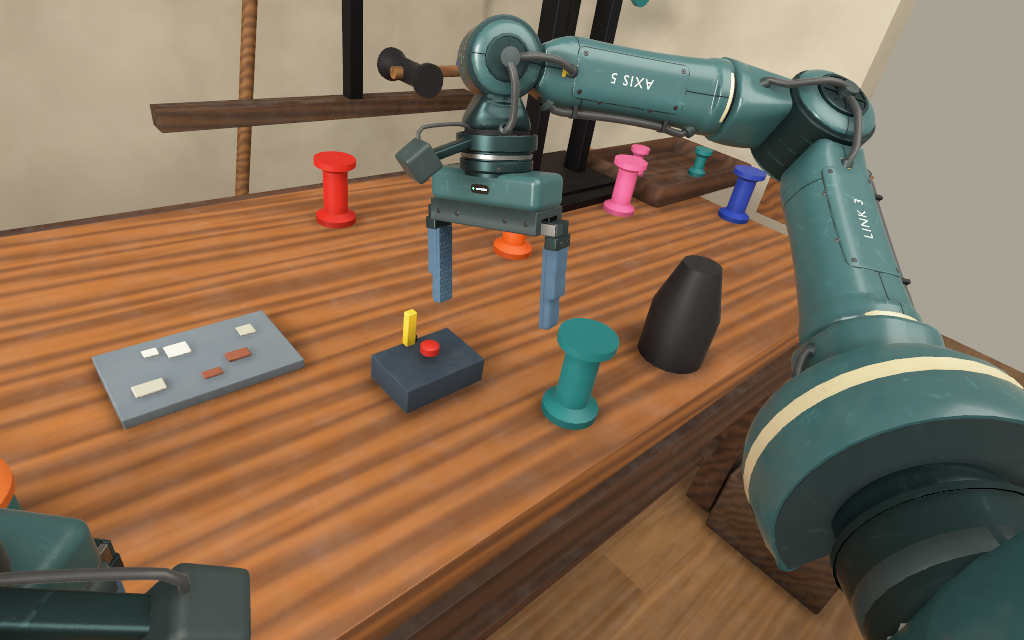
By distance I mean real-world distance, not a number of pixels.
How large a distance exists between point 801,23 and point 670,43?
0.568 m

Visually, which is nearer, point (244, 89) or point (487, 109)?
point (487, 109)

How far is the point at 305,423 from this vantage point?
0.724 metres

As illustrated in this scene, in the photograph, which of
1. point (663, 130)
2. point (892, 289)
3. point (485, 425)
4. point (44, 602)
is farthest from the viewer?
point (485, 425)

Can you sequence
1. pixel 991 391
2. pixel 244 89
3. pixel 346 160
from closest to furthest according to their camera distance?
pixel 991 391 < pixel 346 160 < pixel 244 89

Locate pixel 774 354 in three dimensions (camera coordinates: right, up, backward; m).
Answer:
(0.494, -0.065, -1.089)

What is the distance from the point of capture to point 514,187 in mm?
473

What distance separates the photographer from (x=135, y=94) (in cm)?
241.5

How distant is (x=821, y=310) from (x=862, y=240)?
70 mm

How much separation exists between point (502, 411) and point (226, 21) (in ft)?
8.307

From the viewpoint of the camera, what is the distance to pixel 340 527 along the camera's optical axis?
61.2 cm

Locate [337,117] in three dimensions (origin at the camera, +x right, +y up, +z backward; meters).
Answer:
(-0.597, 0.693, -1.982)

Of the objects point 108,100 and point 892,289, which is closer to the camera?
point 892,289

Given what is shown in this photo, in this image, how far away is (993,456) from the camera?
32.0 cm

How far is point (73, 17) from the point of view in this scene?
2.165 meters

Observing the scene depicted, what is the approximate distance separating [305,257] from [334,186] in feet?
0.552

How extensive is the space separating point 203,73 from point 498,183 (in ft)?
8.682

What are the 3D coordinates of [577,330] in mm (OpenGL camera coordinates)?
(85, -14, -751)

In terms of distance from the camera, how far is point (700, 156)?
5.645 ft

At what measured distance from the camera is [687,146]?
6.250 feet

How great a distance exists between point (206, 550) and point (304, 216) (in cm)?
76.6

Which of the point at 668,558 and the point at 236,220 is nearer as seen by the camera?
the point at 236,220

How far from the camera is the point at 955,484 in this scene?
304mm
